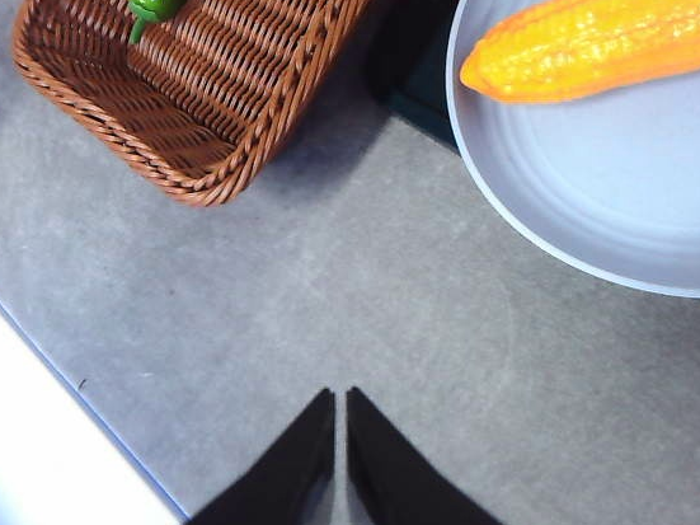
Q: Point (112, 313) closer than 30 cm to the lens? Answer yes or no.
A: no
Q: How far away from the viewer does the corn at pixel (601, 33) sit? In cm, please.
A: 22.5 cm
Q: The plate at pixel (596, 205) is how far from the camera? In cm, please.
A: 25.3 cm
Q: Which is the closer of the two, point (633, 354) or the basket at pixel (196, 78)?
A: point (633, 354)
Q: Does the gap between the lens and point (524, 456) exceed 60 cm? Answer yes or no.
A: no
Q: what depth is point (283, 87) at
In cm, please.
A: 24.7 cm
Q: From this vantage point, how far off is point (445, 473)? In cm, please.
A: 26.9 cm
